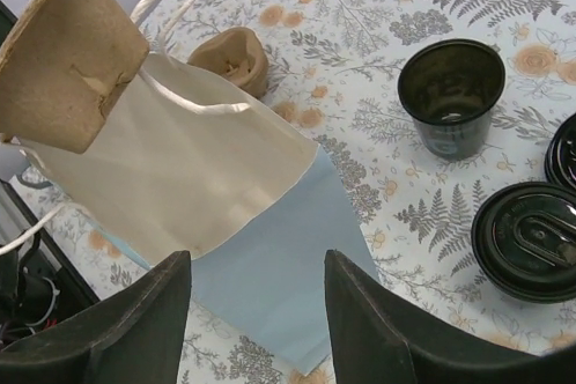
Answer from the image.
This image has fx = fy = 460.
distance camera to the black coffee cup at pixel (x=451, y=82):
45.7 centimeters
estimated width of the black coffee cup at pixel (x=451, y=82):
8.8 centimeters
measured distance the black coffee cup at pixel (x=451, y=82) to the black lid at pixel (x=544, y=246):
20.9 centimeters
